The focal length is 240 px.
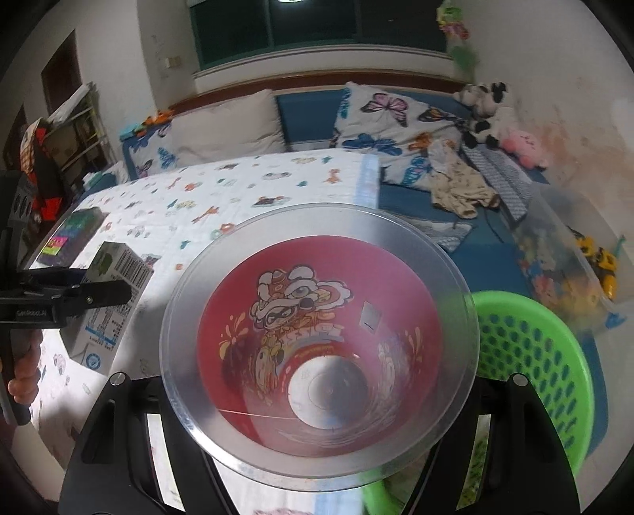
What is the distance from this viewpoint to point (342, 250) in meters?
0.087

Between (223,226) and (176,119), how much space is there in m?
1.144

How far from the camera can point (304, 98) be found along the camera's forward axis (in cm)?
100.8

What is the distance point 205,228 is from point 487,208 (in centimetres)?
95.3

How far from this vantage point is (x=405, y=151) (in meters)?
0.919

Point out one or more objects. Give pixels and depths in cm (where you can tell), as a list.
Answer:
- red plastic cup (319, 341): 11.0 cm
- dark box (71, 234)

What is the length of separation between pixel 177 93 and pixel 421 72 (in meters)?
1.839

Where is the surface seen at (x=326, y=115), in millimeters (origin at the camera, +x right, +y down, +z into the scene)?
(36, -668, 1034)

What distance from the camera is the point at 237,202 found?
0.381 metres

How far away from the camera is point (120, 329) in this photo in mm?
146

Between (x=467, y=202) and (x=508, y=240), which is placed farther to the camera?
(x=467, y=202)

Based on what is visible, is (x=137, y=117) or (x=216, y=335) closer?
(x=216, y=335)

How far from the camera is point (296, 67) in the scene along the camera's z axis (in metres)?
1.405

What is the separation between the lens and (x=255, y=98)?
95.8cm

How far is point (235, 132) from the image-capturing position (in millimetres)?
1005

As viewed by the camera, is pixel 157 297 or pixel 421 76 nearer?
pixel 157 297

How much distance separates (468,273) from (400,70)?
5.171ft

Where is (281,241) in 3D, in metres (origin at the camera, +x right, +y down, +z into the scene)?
(-0.013, -0.005, 0.087)
